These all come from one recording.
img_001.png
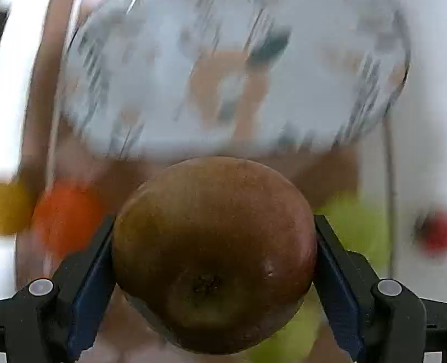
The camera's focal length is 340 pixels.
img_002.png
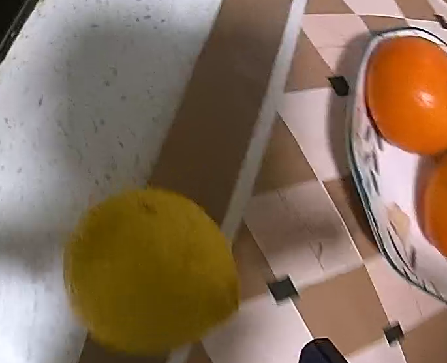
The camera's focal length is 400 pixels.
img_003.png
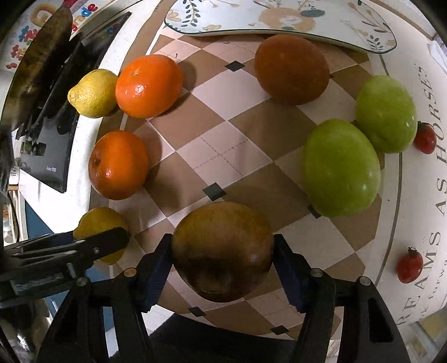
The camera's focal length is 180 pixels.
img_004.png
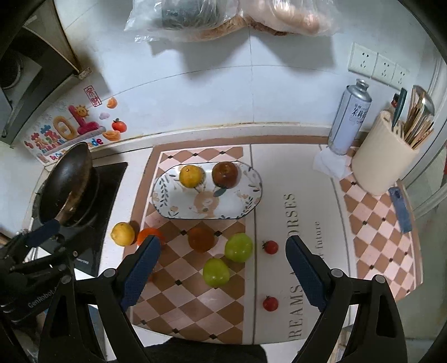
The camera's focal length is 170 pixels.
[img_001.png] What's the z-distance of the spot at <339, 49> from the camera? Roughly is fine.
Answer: 22 cm
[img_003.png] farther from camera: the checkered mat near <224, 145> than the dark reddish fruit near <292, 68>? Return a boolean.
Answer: true
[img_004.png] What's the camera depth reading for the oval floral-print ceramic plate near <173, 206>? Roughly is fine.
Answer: 43 cm
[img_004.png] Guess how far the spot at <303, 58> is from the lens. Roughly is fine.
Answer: 29 cm
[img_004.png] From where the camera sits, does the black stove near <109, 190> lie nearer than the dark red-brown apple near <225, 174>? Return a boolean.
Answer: false
